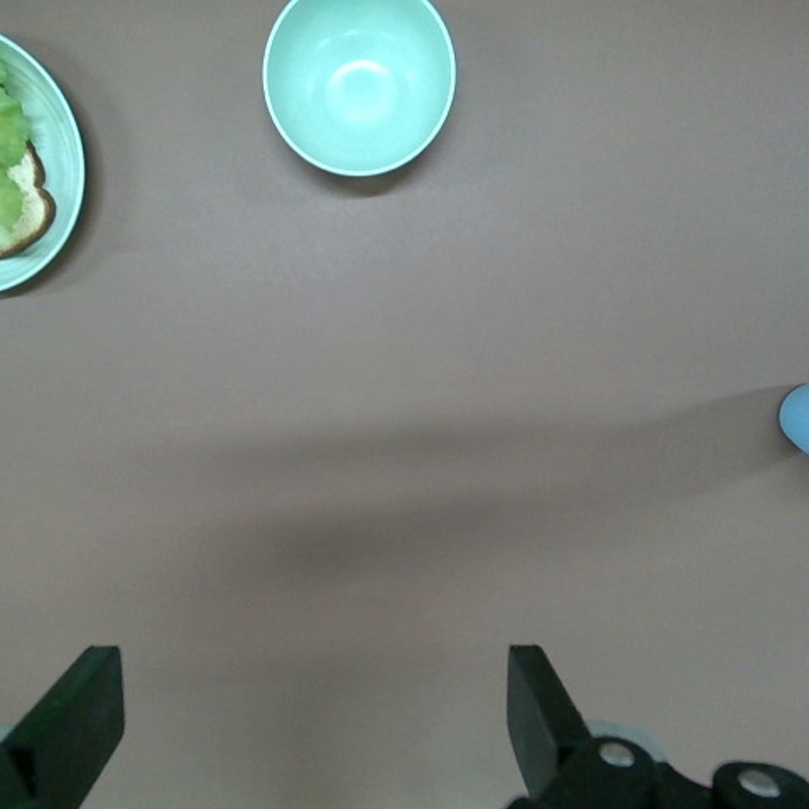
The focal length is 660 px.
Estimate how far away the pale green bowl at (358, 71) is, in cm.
47.1
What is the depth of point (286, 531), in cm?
57.4
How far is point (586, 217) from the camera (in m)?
0.526
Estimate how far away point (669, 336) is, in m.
0.545
